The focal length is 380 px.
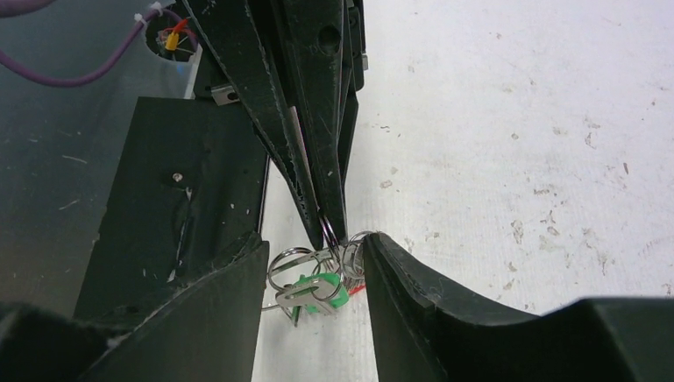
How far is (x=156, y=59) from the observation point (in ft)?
1.296

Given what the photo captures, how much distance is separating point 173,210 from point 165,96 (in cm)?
12.6

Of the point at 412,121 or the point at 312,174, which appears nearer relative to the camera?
the point at 312,174

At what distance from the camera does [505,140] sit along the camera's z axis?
38.3cm

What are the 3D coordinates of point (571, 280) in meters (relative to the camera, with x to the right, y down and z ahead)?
(0.199, 0.076, 0.327)

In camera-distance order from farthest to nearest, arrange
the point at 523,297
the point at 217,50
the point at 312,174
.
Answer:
1. the point at 523,297
2. the point at 312,174
3. the point at 217,50

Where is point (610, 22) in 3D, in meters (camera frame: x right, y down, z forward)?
(0.328, -0.202, 0.467)

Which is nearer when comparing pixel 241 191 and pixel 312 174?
pixel 312 174

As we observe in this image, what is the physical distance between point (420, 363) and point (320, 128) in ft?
0.297

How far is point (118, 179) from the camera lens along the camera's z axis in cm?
33.4

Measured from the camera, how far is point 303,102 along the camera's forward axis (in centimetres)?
13.7

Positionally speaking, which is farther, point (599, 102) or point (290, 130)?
point (599, 102)

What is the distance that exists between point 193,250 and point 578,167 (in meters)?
0.366

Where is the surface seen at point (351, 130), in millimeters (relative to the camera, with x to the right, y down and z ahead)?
(7, -30, 186)

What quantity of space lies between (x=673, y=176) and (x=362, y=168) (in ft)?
0.997

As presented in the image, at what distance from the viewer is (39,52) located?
15.24 inches

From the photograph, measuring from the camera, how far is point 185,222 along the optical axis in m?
0.322

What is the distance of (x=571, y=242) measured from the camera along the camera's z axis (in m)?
0.342

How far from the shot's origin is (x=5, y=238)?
30.4cm

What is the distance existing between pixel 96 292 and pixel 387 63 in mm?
351

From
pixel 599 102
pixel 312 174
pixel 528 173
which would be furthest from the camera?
pixel 599 102

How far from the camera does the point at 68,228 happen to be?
31.2 centimetres

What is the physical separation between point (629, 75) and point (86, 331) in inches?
21.49
